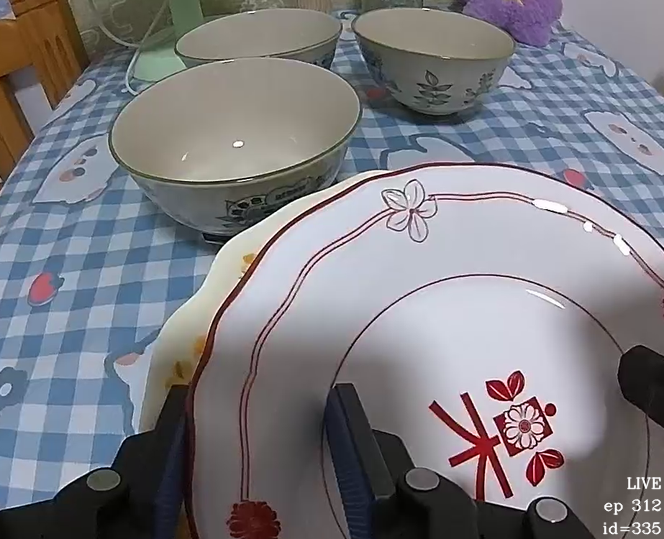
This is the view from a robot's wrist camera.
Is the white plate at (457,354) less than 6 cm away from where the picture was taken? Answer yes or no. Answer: No.
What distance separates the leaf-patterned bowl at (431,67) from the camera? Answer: ~26.5 cm.
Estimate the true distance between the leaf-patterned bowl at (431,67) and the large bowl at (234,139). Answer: ~13.8 cm.
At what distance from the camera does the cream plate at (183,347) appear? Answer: ~13.2 cm.
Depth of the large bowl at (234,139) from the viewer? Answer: ~24.7 cm.
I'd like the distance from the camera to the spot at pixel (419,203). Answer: ~15.1 cm.
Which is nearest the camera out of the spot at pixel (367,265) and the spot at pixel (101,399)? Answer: The spot at pixel (367,265).
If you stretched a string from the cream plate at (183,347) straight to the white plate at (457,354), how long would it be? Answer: ~8.9 cm.
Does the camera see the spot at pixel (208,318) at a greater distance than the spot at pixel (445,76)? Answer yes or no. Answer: No.
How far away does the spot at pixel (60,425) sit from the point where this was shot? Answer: ~16.8 cm.
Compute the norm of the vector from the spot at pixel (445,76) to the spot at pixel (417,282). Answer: ~18.6 cm.
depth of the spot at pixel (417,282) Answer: ~15.0 cm.
